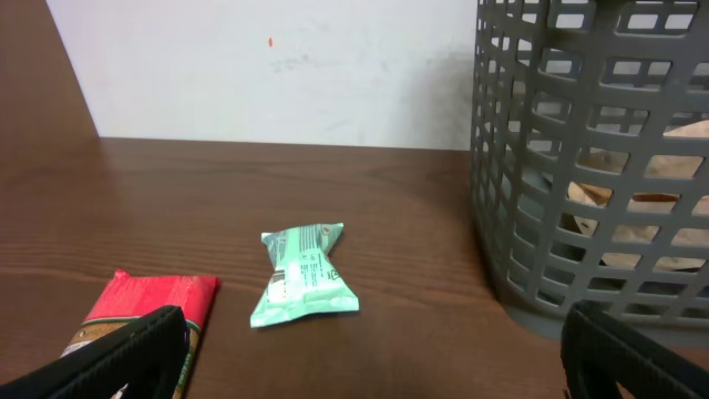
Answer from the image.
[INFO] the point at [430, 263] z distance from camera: 375 millimeters
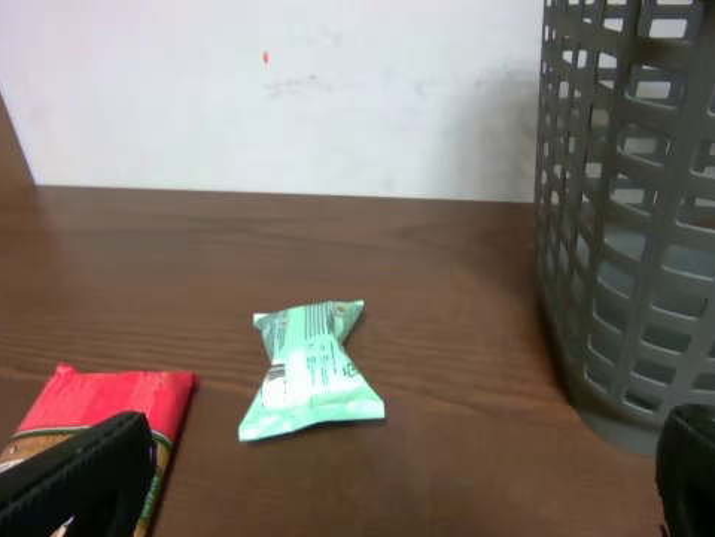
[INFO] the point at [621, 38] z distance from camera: 189 millimeters
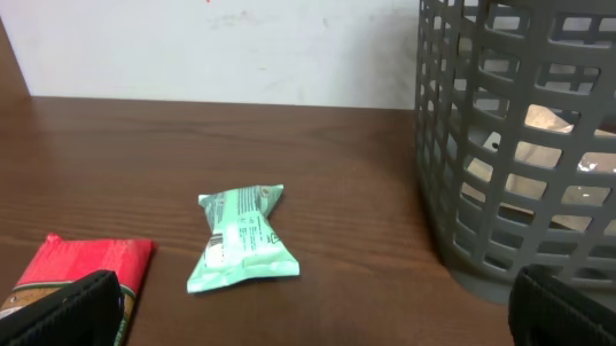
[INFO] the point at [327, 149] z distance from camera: 512 millimeters
